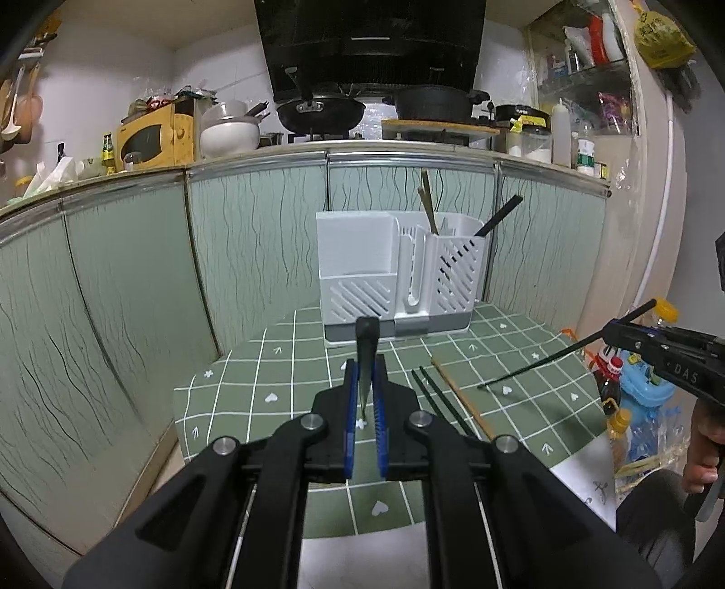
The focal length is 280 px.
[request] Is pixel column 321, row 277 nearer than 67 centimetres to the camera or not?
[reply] Yes.
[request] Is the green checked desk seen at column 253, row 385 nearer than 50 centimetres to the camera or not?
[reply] Yes.
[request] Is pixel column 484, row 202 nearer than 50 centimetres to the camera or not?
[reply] No.
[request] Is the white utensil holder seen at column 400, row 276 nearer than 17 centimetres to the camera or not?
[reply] No.
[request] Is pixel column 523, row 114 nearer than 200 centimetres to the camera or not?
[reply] Yes.
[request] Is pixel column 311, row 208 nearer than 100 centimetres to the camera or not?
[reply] Yes.
